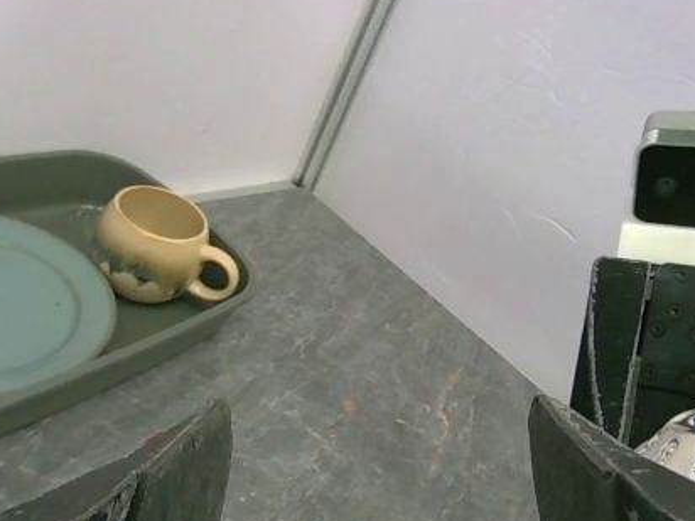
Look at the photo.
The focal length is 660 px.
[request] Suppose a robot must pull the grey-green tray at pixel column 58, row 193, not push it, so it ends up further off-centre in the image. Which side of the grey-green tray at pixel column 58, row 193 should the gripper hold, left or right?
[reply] left
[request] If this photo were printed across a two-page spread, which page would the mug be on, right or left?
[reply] left
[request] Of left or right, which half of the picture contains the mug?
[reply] left
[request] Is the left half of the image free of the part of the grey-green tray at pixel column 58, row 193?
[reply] no
